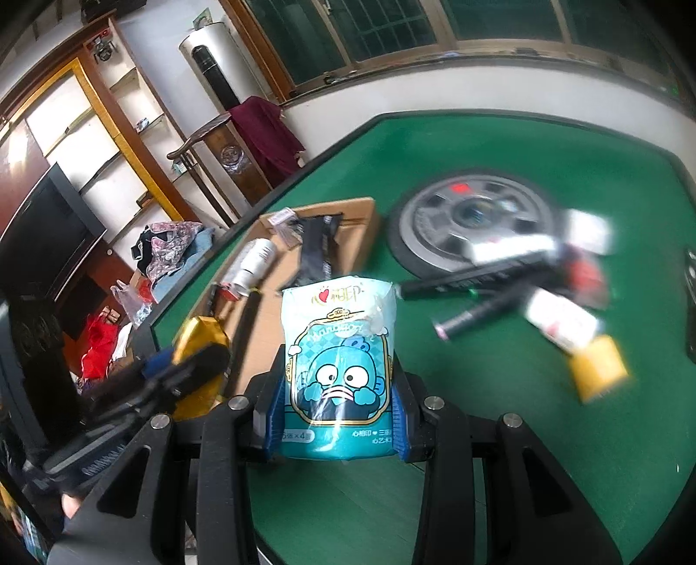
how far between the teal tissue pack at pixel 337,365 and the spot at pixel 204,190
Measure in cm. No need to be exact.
roughly 118 centimeters

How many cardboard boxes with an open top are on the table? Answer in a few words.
One

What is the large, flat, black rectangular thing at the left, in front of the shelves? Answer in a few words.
A television

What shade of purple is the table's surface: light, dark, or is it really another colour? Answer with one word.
Green

